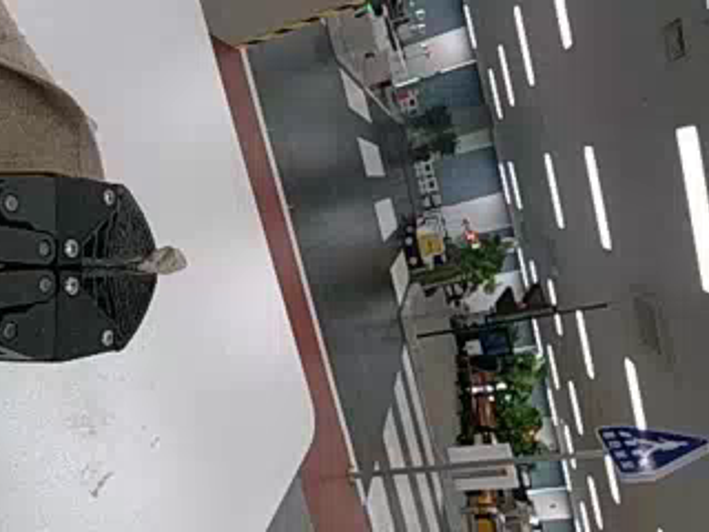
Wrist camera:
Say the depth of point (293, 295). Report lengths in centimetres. 298.2 cm
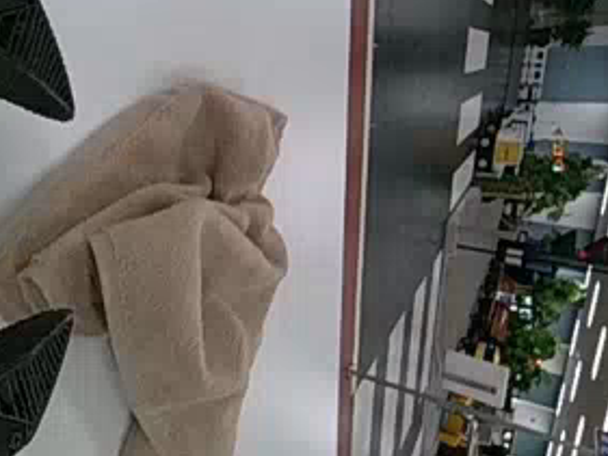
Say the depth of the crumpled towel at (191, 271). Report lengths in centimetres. 25.9 cm
